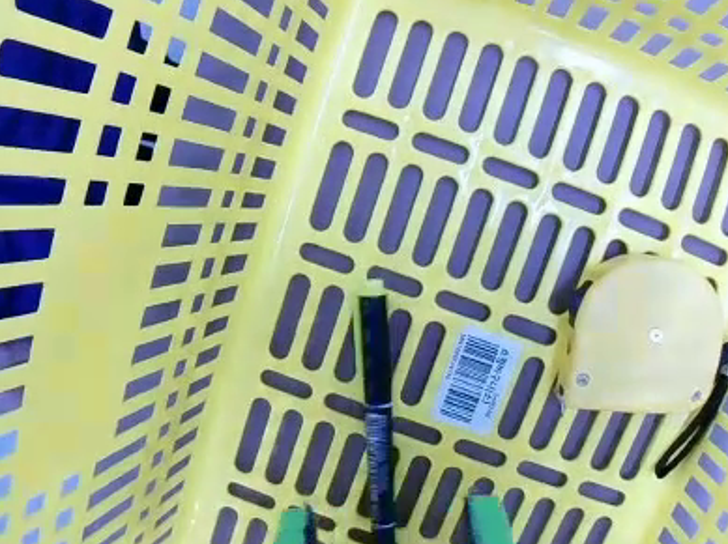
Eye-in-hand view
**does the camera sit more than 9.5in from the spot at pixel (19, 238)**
No.

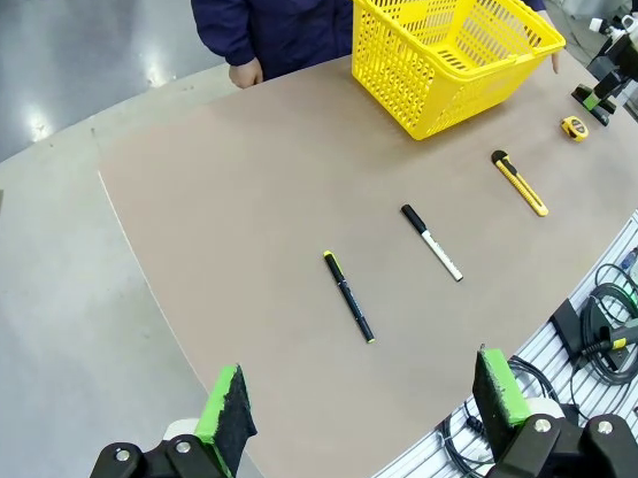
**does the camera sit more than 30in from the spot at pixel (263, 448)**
No.

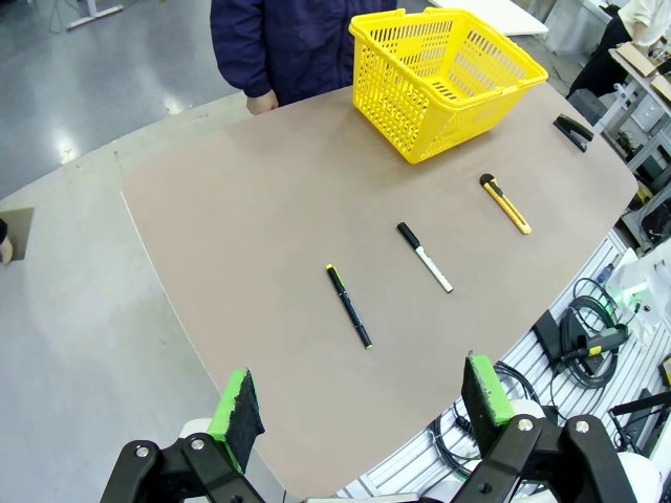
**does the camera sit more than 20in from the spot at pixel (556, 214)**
Yes.

